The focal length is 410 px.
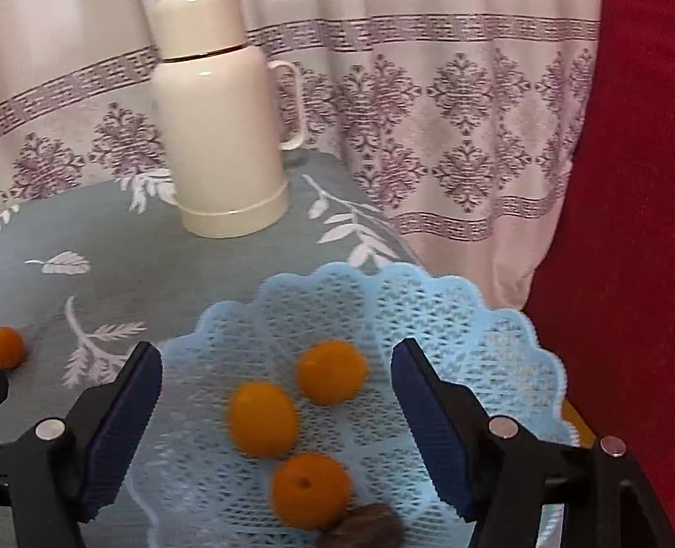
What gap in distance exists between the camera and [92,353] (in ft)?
0.903

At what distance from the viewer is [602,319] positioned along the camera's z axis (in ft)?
2.810

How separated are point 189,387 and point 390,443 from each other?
0.390 ft

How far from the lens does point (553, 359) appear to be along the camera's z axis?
0.601 feet

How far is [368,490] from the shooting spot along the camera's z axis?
0.196m

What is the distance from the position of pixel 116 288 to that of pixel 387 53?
1.893ft

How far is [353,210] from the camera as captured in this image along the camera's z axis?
1.374ft

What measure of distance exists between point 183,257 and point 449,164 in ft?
1.814

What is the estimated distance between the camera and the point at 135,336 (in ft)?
0.954

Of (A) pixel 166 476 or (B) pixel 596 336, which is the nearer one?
(A) pixel 166 476

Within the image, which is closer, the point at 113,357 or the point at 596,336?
the point at 113,357

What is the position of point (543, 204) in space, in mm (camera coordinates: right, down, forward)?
(492, -153, 872)

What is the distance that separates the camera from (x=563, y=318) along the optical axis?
0.979 meters

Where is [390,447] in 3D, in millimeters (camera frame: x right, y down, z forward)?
(33, 98, 216)

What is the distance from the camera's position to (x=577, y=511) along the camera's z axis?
0.066m

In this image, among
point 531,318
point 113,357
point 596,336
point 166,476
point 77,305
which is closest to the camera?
point 166,476

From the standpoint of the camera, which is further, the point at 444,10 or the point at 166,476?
the point at 444,10

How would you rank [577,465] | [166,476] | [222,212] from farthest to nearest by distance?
1. [222,212]
2. [166,476]
3. [577,465]

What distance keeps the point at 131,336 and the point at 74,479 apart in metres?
0.258

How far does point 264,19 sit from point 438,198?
47.3cm

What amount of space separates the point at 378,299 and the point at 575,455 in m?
0.193

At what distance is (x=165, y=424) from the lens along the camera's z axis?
0.629 ft

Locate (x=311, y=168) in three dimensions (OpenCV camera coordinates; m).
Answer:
(-0.032, -0.136, 0.515)
